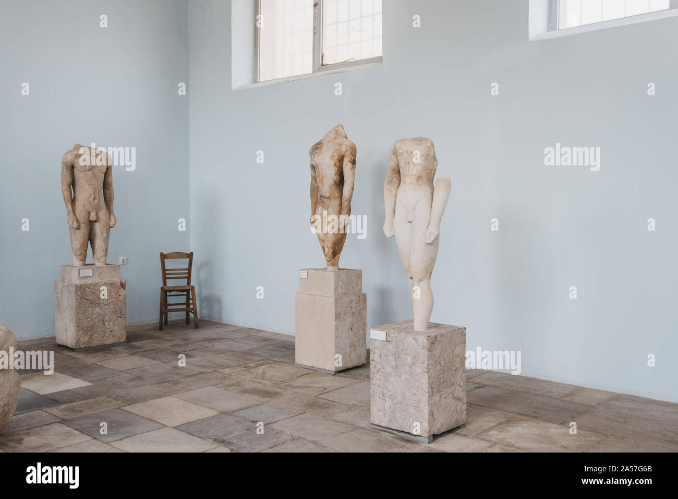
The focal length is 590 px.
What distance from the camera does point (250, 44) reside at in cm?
736

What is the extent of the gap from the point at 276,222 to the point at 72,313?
2.34m

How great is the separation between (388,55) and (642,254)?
2944mm

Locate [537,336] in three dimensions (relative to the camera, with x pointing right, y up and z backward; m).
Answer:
(1.62, -0.71, -4.81)

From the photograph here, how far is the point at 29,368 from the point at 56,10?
3859 mm

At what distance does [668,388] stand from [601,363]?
473 mm

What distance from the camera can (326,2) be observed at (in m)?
6.57

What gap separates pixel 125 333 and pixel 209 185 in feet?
7.60

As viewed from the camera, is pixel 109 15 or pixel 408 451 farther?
pixel 109 15

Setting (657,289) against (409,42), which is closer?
(657,289)

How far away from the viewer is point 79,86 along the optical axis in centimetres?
658

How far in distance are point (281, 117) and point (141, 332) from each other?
2909 millimetres

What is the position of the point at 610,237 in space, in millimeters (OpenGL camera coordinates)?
(2046, 92, -4426)

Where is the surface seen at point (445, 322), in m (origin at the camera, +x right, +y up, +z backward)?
(0.97, -0.66, -5.35)

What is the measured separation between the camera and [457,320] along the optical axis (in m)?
5.29

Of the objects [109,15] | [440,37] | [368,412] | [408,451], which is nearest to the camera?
[408,451]

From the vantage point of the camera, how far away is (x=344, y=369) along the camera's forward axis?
502 cm

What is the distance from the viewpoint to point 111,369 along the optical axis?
5.03m

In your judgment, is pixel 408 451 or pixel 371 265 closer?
pixel 408 451

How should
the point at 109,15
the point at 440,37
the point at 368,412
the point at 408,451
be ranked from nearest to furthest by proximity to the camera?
1. the point at 408,451
2. the point at 368,412
3. the point at 440,37
4. the point at 109,15

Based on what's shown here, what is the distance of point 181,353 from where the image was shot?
5.65m

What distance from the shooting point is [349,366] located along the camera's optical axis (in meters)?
5.06

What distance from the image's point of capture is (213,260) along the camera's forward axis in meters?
7.51
